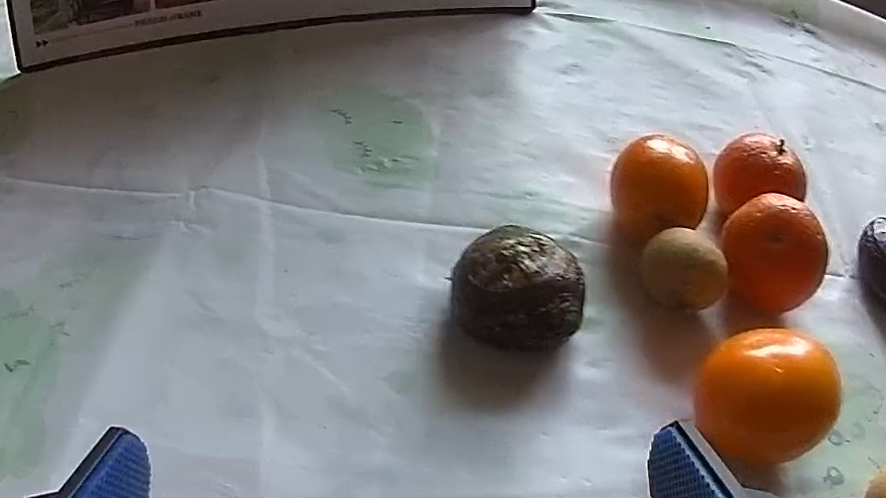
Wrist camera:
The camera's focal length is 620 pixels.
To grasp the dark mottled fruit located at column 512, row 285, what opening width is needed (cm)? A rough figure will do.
4 centimeters wide.
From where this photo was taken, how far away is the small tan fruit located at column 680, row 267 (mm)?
The small tan fruit located at column 680, row 267 sits about 174 millimeters away.
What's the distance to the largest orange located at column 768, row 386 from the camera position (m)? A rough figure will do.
The largest orange located at column 768, row 386 sits about 0.13 meters away.
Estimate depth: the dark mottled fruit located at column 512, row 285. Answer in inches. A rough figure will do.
Roughly 6 inches from the viewpoint.
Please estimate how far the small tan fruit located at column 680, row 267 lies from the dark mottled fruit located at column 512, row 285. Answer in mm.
56 millimeters
